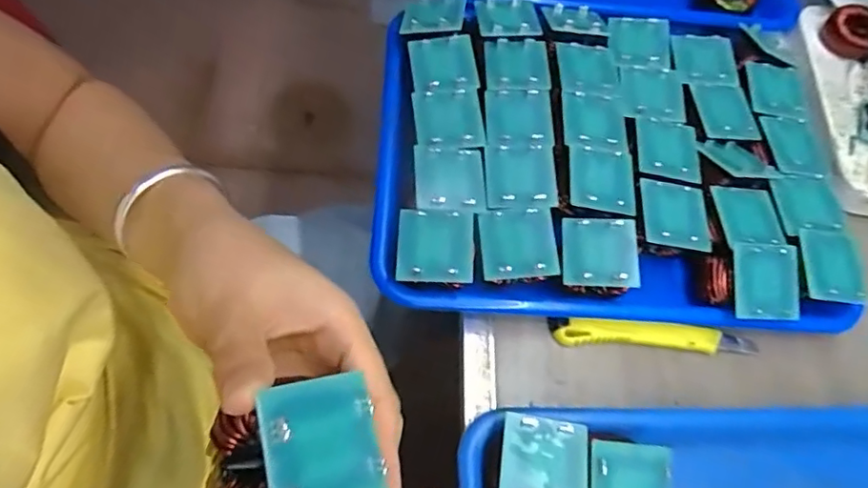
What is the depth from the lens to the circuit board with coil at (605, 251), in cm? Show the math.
Edge pixels: (562, 257), (638, 257)
Real size parallel to the image plane ≈ 5.0 cm
Size in the image = 638 - 562 = 76 px
Focal length ≈ 560 px
Distance from the camera = focal length × real size / size in the image = 560 × 5.0 / 76 = 36.8 cm
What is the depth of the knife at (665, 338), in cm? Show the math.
Edge pixels: (550, 331), (752, 341)
Real size parallel to the image plane ≈ 13.3 cm
Size in the image = √((752 - 550)² + (341 - 331)²) = 202 px
Distance from the camera = focal length × real size / size in the image = 560 × 13.3 / 202 = 36.9 cm
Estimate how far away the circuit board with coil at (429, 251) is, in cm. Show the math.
Edge pixels: (397, 246), (474, 246)
Real size parallel to the image plane ≈ 4.7 cm
Size in the image = 474 - 397 = 77 px
Distance from the camera = focal length × real size / size in the image = 560 × 4.7 / 77 = 34.2 cm
